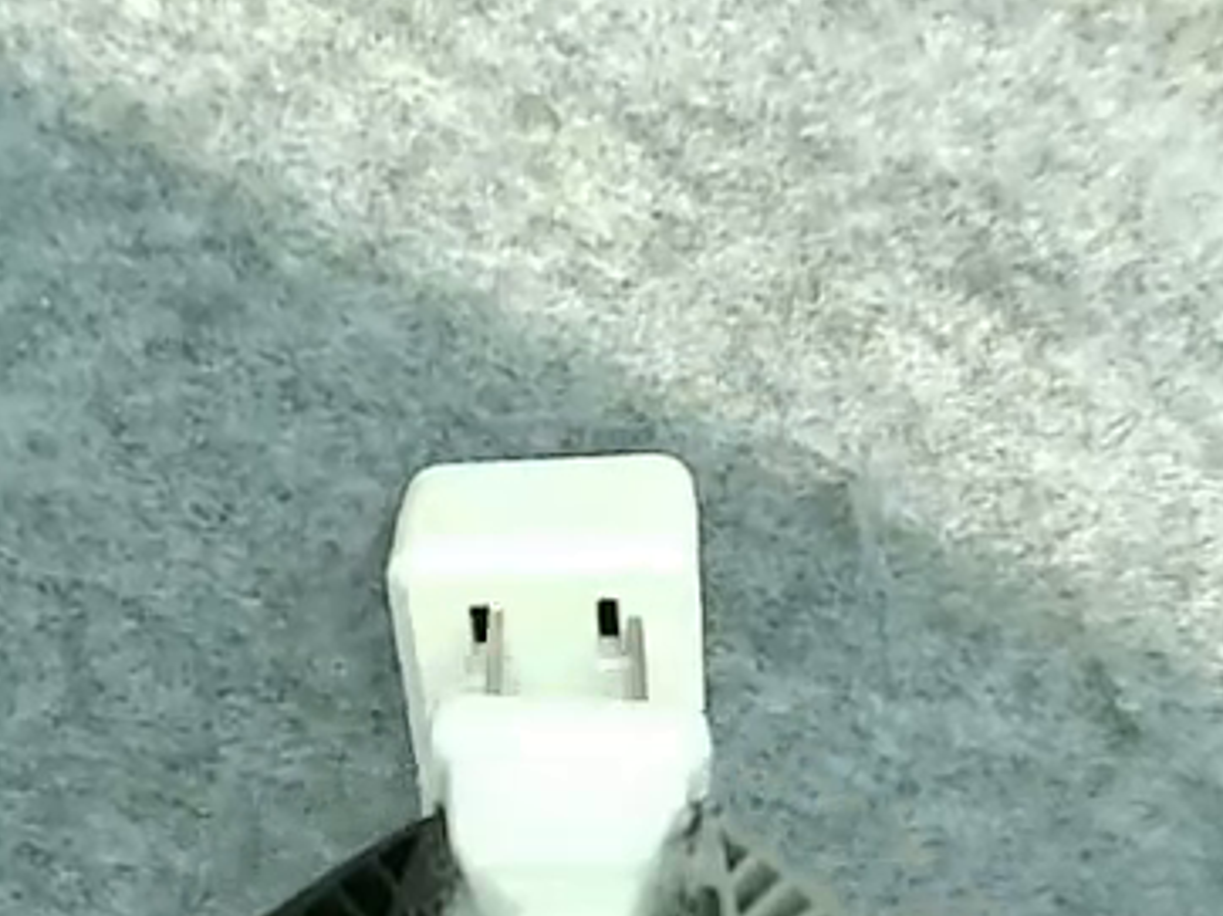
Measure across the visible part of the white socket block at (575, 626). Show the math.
Physical span ≈ 2.8 cm
Endpoints: (397, 639), (700, 617)
Apparent span = √((700 − 397)² + (639 − 617)²) = 304 px
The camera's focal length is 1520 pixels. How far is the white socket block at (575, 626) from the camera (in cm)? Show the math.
Depth = focal length × physical span / apparent span = 1520 × 2.8 / 304 = 14.0 cm
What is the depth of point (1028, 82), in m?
0.137
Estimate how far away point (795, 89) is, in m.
0.138
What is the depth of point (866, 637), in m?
0.163
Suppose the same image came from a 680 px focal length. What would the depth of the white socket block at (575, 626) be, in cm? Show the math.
Depth = focal length × physical span / apparent span = 680 × 2.8 / 304 = 6.3 cm
